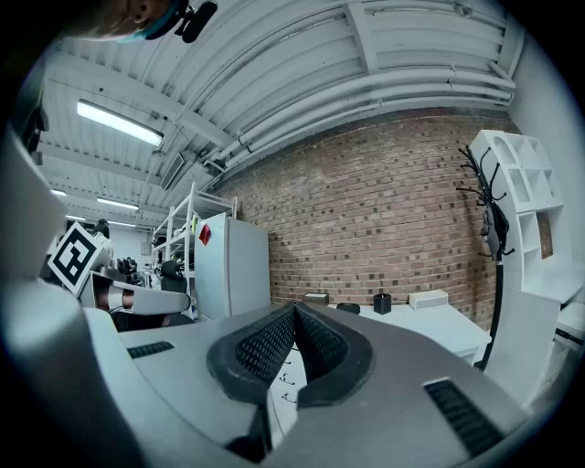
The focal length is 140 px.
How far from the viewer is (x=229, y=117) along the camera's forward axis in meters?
1.38

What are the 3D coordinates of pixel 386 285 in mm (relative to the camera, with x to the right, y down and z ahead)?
(706, 394, 919)

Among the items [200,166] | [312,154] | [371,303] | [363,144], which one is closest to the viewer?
[371,303]

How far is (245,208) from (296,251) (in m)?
0.95

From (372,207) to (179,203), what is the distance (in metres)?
3.72

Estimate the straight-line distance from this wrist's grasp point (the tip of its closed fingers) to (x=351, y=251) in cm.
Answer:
109.1

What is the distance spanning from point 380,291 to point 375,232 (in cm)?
46.4

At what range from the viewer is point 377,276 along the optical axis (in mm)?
961

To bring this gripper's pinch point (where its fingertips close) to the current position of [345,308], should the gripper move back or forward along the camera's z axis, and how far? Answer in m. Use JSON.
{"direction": "forward", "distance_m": 0.740}

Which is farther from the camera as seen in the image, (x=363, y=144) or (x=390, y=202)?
(x=363, y=144)

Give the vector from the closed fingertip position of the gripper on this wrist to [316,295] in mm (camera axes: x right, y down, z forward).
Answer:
(192, 461, 994)

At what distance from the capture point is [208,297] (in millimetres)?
978

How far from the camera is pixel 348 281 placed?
1062 millimetres

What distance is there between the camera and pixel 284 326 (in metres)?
0.09

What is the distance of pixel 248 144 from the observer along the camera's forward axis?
153.9 centimetres

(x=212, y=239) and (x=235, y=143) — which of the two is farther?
(x=235, y=143)

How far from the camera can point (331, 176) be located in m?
1.25

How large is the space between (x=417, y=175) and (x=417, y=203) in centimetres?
24.9

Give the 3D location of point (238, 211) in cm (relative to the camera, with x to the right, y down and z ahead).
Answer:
(-79.0, -32.2, 183.8)

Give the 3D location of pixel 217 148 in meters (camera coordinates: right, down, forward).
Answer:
(-1.116, -1.241, 1.649)

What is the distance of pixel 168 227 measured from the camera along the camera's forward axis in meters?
1.65

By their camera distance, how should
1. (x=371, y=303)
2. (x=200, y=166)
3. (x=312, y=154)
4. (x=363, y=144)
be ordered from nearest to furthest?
(x=371, y=303) < (x=363, y=144) < (x=312, y=154) < (x=200, y=166)

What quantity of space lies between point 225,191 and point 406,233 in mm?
2432

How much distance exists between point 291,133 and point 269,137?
0.26 metres

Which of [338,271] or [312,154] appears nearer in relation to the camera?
[338,271]

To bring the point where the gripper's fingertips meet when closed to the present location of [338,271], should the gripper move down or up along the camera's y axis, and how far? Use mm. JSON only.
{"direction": "down", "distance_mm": 261}

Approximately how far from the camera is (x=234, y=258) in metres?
1.01
